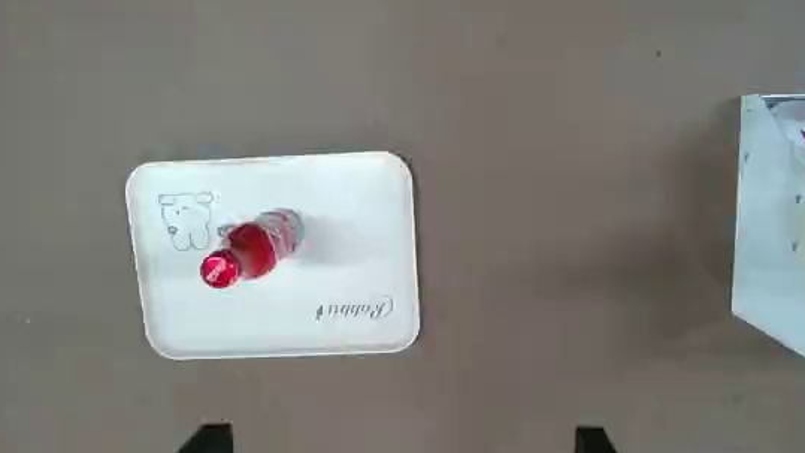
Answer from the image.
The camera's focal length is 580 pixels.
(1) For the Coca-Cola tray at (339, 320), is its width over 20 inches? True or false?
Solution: false
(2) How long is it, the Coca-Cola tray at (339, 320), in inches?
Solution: 12.3 inches
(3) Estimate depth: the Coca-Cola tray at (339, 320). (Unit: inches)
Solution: 25.6 inches
